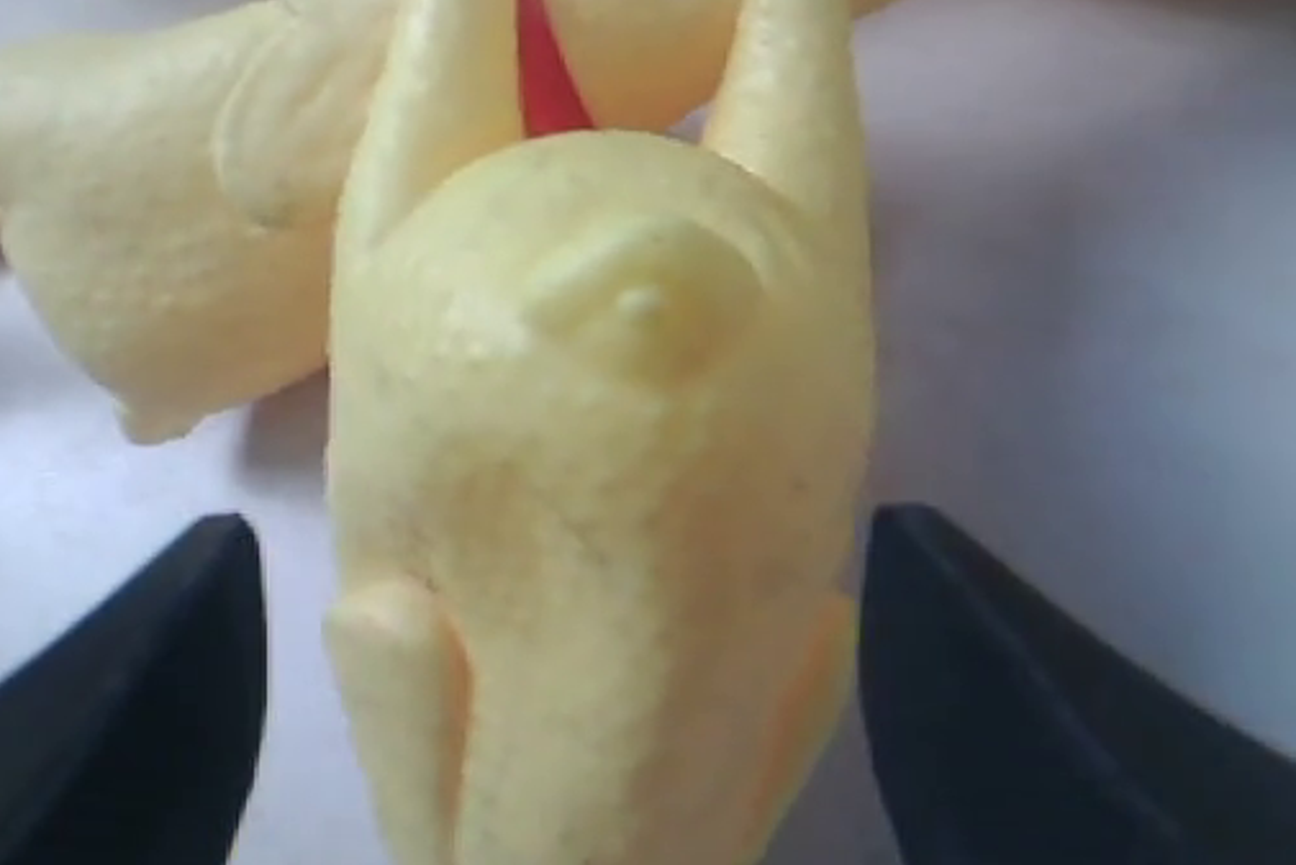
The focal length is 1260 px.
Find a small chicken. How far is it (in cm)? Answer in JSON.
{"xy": [604, 340], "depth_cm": 14.8}
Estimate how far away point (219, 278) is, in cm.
23.1
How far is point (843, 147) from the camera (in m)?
0.202
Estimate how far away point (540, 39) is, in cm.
21.7
